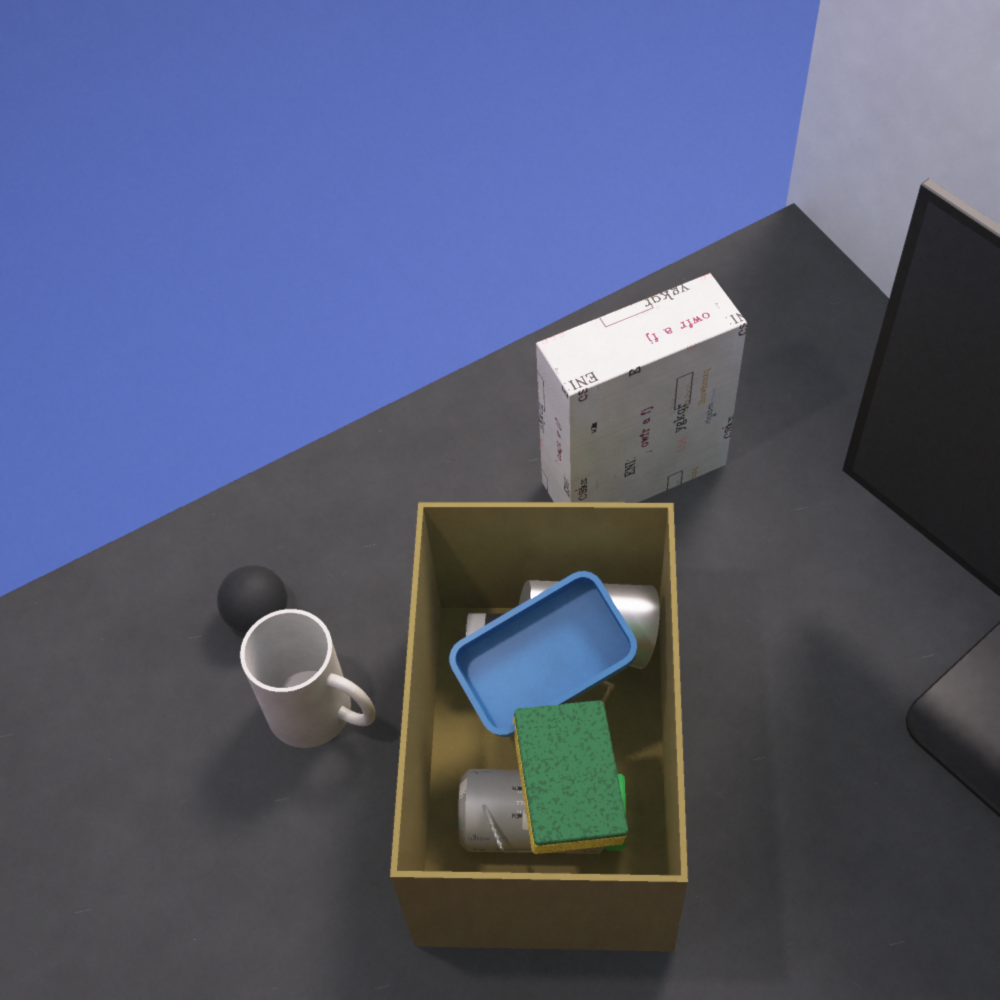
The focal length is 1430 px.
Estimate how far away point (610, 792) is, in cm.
104.1
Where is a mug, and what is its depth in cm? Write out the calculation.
Location: (291, 663)
Opposite edges: (258, 699), (337, 660)
Apparent span = sqrt((337 - 258)**2 + (699 - 660)**2) = 88 px
Actual span ~ 6.9 cm
Distance from the camera = focal length * actual span / apparent span = 1430 * 6.9 / 88 = 112.1 cm
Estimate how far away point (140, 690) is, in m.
1.242
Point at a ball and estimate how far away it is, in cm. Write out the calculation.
Location: (250, 596)
Opposite edges: (220, 613), (279, 577)
Apparent span = sqrt((279 - 220)**2 + (613 - 577)**2) = 69 px
Actual span ~ 5.8 cm
Distance from the camera = focal length * actual span / apparent span = 1430 * 5.8 / 69 = 120.2 cm
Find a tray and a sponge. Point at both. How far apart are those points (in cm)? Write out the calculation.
Tray: at (544, 651), depth ~ 111.2 cm
Sponge: at (569, 777), depth ~ 104.5 cm
Gap in the image plane ~ 8.6 cm
Depth gap = 111.2 - 104.5 = 6.7 cm
Distance = sqrt(gap in the image plane**2 + depth gap**2) = sqrt(8.6**2 + 6.7**2) = 10.9 cm
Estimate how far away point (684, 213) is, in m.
2.552
